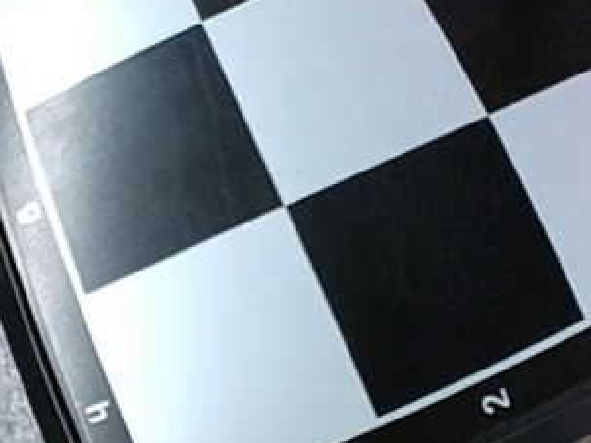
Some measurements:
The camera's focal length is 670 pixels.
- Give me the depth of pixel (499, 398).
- About 3.8 inches.
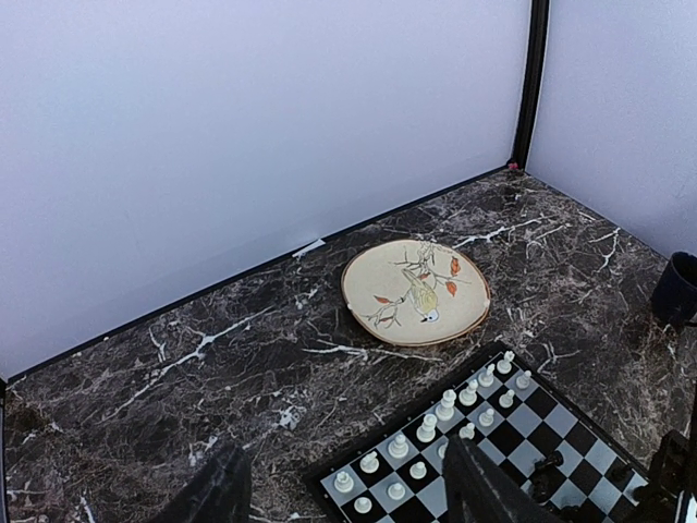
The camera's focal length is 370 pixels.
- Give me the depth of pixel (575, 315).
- About 18.1 inches.
